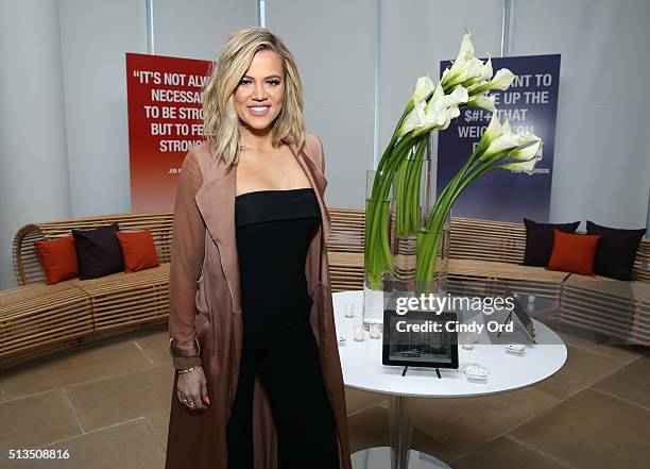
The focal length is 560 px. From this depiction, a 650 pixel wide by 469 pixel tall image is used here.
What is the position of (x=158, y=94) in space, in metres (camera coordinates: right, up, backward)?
(-1.61, 1.36, -5.43)

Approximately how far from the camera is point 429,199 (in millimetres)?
2266

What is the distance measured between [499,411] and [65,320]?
296 centimetres

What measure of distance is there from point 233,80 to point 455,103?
830 mm

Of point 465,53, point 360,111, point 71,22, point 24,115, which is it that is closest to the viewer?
point 465,53

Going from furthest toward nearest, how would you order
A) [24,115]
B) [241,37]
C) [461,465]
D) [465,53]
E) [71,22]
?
[71,22]
[24,115]
[461,465]
[465,53]
[241,37]

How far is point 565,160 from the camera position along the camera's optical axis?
17.4 ft

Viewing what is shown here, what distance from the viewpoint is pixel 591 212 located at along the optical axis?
17.0ft

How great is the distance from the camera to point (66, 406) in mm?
3367

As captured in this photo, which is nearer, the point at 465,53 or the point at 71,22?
the point at 465,53

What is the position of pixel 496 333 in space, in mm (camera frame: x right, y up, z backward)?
(736, -424, -2400)

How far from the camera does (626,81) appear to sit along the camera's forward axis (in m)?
4.87

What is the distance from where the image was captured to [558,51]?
5242 mm

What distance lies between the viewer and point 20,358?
3.96 meters

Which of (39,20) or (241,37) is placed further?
(39,20)

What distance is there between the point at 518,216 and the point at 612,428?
8.01 ft

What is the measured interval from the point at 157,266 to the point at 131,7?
3.00m

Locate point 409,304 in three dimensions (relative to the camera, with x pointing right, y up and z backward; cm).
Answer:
(34, -28, -226)

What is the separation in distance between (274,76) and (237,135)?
20 centimetres

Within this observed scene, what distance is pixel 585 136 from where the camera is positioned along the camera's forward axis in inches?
203

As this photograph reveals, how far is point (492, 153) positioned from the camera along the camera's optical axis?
80.3 inches

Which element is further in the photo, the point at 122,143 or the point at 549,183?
the point at 122,143

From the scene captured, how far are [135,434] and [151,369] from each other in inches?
35.0
